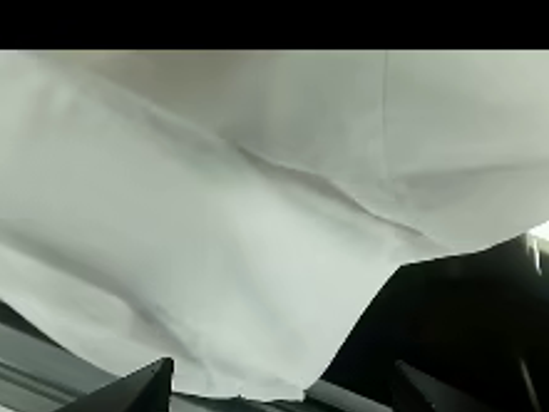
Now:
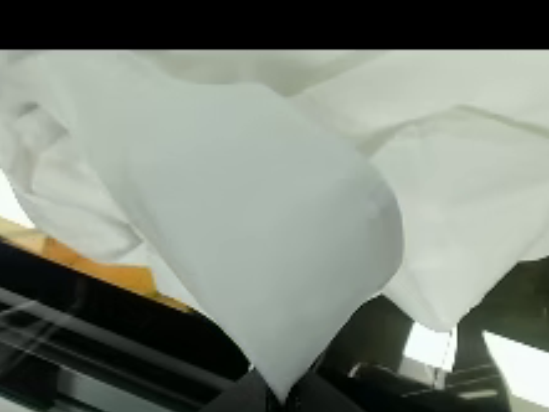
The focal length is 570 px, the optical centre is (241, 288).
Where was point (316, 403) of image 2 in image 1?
on the gripper
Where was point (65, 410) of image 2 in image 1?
out of view
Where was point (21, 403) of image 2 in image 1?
out of view
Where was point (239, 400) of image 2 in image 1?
on the gripper
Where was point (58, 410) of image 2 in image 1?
out of view
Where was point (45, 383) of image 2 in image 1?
out of view
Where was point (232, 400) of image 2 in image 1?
on the gripper
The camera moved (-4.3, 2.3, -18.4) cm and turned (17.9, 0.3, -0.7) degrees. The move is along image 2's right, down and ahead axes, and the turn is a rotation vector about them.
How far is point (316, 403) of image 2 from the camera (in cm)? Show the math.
Same point in image 1: it moves with the camera, so can't triangulate
Depth by eye ≈ 13.8 cm
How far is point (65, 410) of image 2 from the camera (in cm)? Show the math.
Same point in image 1: out of view, so can't triangulate
Depth by eye ≈ 48.1 cm
